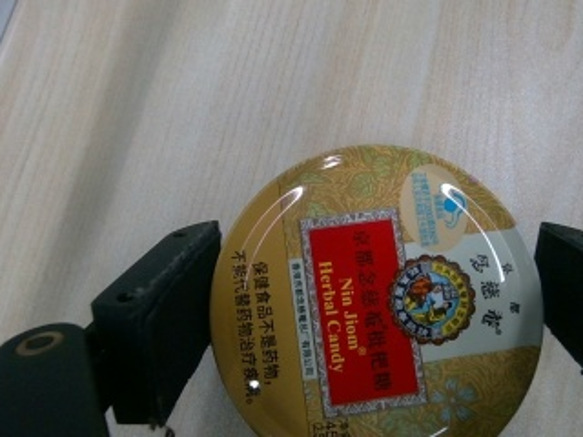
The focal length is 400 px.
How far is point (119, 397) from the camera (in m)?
0.063
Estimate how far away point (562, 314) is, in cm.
8.3
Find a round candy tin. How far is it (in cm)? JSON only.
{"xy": [376, 295], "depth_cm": 8.3}
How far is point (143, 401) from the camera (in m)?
0.063
